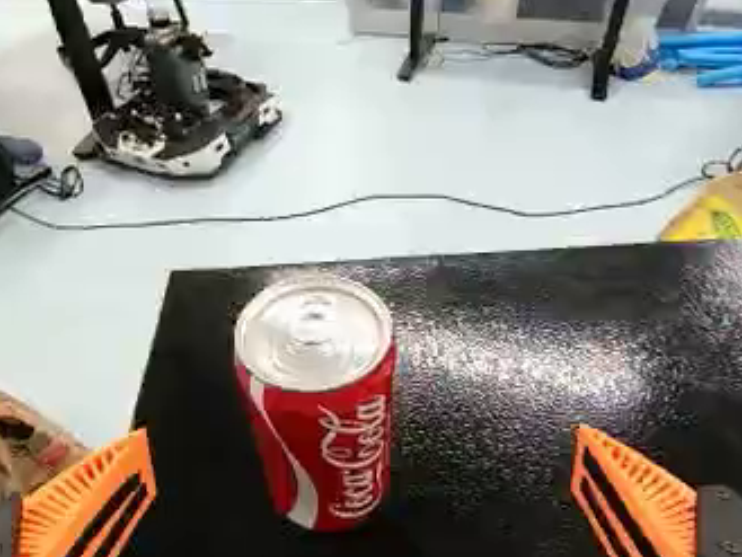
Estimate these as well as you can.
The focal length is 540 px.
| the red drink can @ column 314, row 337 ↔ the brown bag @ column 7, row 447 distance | 35.4 inches |
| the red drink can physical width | 2.0 inches |
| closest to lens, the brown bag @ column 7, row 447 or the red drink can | the red drink can |
